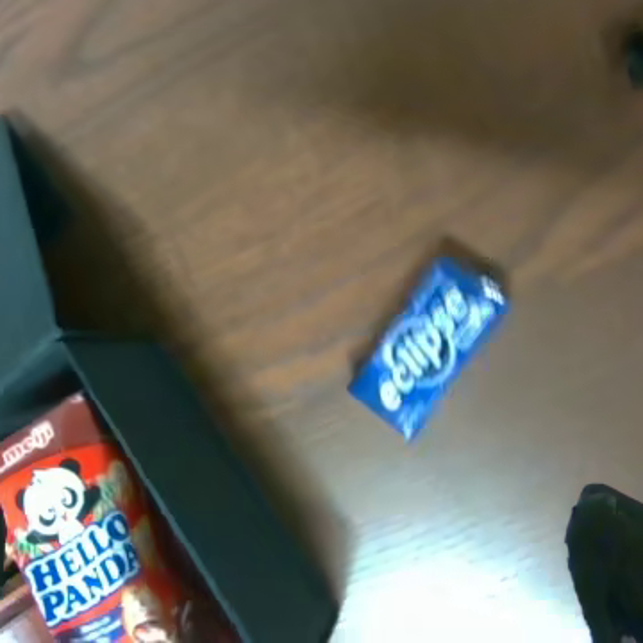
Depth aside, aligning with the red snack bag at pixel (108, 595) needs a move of 6.9 centimeters to the left and 12.1 centimeters down.
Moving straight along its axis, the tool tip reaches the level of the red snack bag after 8.8 centimeters.
